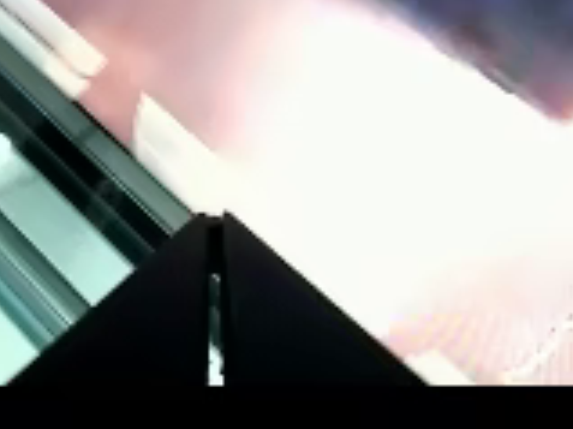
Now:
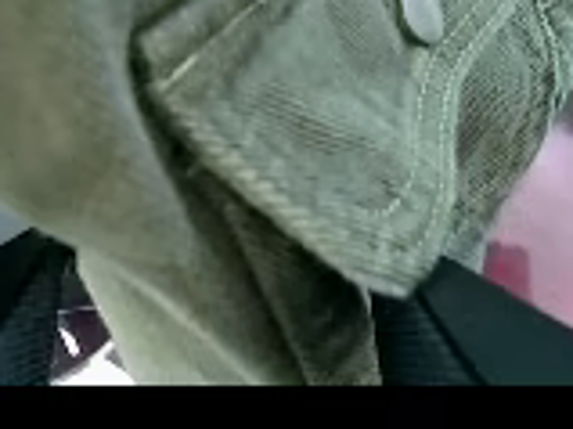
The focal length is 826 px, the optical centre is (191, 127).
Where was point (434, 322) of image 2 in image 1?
on the gripper
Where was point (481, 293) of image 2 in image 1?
on the gripper
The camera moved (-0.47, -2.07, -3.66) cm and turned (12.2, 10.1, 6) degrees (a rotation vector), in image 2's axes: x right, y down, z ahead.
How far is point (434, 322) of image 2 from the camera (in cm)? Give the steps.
Same point in image 1: it moves with the camera, so can't triangulate
Depth: about 12.1 cm
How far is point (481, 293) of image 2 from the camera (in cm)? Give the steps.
Same point in image 1: it moves with the camera, so can't triangulate
Depth: about 12.3 cm
